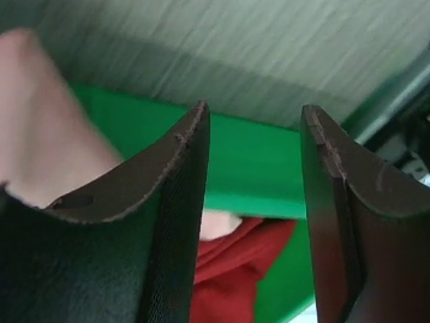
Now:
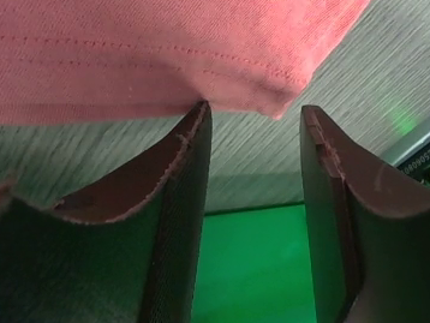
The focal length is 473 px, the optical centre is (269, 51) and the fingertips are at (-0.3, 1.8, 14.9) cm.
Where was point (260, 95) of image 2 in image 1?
out of view
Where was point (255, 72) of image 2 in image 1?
out of view
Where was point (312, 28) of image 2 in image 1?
out of view
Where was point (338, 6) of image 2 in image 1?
out of view
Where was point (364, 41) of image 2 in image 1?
out of view
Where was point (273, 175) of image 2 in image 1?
[270, 81]
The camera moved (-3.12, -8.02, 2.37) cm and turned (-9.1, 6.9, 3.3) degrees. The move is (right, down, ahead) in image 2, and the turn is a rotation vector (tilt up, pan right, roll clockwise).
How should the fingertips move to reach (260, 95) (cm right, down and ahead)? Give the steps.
Same point in image 1: out of view, so can't triangulate
Estimated depth: about 15.4 cm
Right of the camera = (x - centre x) * depth / focal length = (260 - 269) * 15.4 / 473 = -0.3 cm
Down from the camera = (y - centre y) * depth / focal length = (95 - 51) * 15.4 / 473 = 1.4 cm
Offset = (right, down, depth) - fingertips = (-0.3, 1.4, 15.4) - (-0.3, 1.8, 14.9) = (0.0, -0.4, 0.5) cm
If I closed now, would that point be between the fingertips? maybe
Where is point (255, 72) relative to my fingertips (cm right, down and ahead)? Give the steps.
Same point in image 1: out of view, so can't triangulate
Estimated depth: about 14.4 cm
Right of the camera = (x - centre x) * depth / focal length = (255 - 269) * 14.4 / 473 = -0.4 cm
Down from the camera = (y - centre y) * depth / focal length = (72 - 51) * 14.4 / 473 = 0.6 cm
Offset = (right, down, depth) - fingertips = (-0.4, 0.6, 14.4) - (-0.3, 1.8, 14.9) = (-0.1, -1.2, -0.5) cm
If I closed now, would that point be between the fingertips? maybe
